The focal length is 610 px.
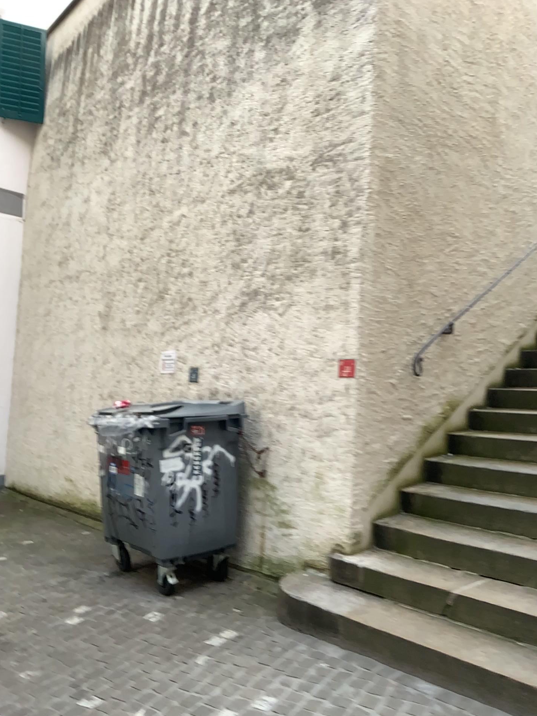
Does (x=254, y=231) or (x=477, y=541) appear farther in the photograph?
(x=254, y=231)

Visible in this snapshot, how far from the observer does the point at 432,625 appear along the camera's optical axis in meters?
3.15

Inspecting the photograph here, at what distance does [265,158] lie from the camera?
4.88 m

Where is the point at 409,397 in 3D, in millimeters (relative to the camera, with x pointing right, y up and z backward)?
(1014, -285, -4351)

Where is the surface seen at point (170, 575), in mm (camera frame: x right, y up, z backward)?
(-684, -1509, -4213)

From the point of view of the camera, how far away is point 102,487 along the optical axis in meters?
4.77

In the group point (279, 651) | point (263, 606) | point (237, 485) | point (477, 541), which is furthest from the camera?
point (237, 485)

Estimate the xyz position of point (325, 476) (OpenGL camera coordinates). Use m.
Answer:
(0.38, -0.79, -4.03)

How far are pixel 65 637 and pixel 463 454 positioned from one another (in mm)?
2980

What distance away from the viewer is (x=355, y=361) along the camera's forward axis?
3983mm

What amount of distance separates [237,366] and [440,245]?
1.84 metres

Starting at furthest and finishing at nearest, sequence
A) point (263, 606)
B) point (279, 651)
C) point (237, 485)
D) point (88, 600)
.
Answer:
point (237, 485)
point (88, 600)
point (263, 606)
point (279, 651)

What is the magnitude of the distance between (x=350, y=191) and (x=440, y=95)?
4.01 ft

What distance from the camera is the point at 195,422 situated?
4.27m

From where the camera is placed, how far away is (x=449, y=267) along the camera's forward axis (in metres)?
4.71

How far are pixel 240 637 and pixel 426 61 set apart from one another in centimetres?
415

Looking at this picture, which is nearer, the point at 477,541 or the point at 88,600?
the point at 477,541

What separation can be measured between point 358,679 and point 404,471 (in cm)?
164

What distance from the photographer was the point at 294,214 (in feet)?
14.9

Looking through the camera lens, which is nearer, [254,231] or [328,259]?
[328,259]

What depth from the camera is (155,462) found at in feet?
13.5

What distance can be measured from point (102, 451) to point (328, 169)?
8.98 ft

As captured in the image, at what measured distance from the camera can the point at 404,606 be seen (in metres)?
3.43
